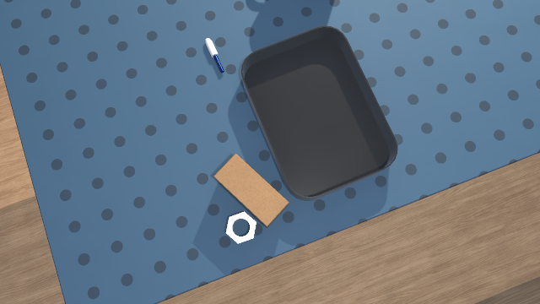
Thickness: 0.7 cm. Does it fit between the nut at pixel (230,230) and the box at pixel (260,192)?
No
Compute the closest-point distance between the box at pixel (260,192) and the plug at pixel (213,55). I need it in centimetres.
13.8 cm
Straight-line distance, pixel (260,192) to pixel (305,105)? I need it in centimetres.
15.9 cm
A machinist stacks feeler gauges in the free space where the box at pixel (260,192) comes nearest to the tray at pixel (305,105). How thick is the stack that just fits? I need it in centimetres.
1.6 cm
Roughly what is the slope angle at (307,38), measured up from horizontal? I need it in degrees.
89 degrees
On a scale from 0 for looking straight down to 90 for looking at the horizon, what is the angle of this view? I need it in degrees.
12 degrees
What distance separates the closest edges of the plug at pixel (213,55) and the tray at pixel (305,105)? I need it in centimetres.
2.9 cm
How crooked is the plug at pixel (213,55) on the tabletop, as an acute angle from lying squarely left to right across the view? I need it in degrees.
65 degrees
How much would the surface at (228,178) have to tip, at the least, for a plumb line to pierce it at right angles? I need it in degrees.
0 degrees
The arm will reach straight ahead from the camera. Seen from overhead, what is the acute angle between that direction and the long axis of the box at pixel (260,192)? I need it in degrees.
47 degrees
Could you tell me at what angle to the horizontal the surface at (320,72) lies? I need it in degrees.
0 degrees
